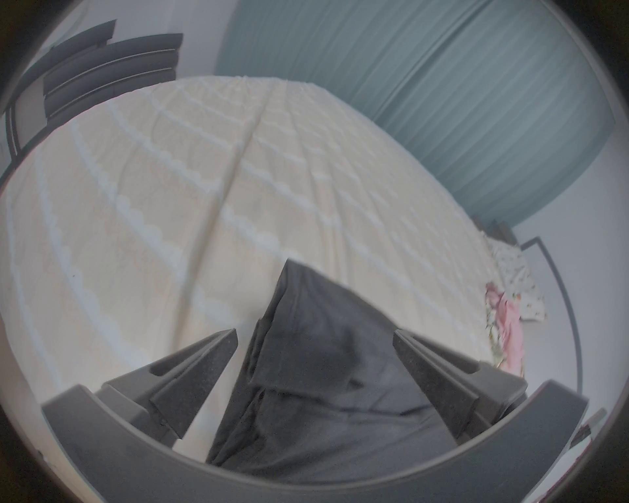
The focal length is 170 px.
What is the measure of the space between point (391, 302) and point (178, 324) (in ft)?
0.719

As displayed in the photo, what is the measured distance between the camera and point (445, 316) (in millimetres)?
244

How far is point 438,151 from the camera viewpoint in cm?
101.5

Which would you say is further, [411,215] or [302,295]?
[411,215]

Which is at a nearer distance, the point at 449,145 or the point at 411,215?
the point at 411,215

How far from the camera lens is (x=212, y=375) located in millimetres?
60

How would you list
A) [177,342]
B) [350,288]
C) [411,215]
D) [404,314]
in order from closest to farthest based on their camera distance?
[177,342] → [350,288] → [404,314] → [411,215]

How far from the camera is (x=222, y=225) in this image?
0.145m

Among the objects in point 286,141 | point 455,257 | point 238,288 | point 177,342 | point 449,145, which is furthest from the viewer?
point 449,145

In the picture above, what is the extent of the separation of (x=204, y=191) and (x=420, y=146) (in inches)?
59.20

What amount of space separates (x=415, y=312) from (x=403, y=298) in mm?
31

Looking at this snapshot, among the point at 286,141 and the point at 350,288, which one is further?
the point at 286,141

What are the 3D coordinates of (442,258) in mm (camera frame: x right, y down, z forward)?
(301, 17, 340)

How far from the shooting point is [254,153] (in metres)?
0.214

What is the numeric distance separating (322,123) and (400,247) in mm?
394

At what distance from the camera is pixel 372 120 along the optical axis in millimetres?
1067

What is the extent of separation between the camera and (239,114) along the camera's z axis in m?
0.251

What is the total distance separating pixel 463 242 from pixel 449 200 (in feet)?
1.390

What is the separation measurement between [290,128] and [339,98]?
1212 millimetres

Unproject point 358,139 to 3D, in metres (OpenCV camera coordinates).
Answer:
(0.140, -0.348, 0.464)

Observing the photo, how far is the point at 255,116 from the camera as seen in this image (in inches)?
10.40

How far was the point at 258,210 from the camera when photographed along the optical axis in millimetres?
172

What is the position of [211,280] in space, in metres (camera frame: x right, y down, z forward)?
(-0.079, 0.023, 0.119)
